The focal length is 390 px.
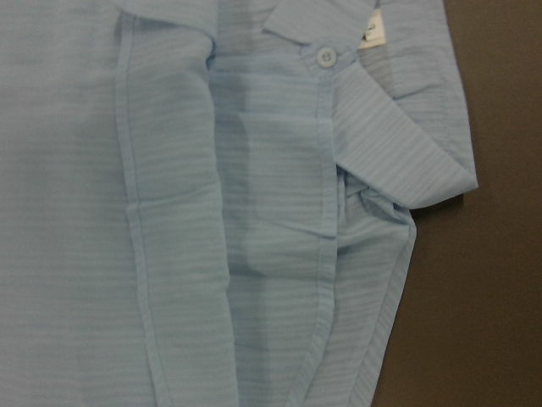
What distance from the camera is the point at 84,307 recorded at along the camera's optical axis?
0.754 feet

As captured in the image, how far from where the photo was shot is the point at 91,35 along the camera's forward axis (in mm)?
259

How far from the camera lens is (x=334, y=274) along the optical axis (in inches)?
9.05

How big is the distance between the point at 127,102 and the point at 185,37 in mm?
56

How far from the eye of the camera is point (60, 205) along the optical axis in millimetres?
242

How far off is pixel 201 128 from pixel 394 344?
6.77 inches

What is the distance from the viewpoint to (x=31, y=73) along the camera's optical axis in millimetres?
259

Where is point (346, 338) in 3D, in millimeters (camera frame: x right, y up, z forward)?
(43, -78, 225)

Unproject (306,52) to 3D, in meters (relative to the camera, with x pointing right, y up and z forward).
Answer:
(0.022, 0.096, 0.251)

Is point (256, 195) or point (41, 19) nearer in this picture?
point (256, 195)

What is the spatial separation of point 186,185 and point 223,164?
0.084 ft

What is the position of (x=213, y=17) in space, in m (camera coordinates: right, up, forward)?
(-0.038, 0.121, 0.257)

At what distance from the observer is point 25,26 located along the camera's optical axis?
263 millimetres

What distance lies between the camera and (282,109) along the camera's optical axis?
9.70 inches

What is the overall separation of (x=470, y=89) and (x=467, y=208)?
7.5 cm

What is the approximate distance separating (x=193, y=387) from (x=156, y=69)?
0.194 m

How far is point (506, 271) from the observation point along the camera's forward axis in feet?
0.749

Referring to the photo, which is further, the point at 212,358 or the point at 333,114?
the point at 333,114

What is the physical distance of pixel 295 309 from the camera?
0.748 ft

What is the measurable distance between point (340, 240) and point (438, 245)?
2.30 inches
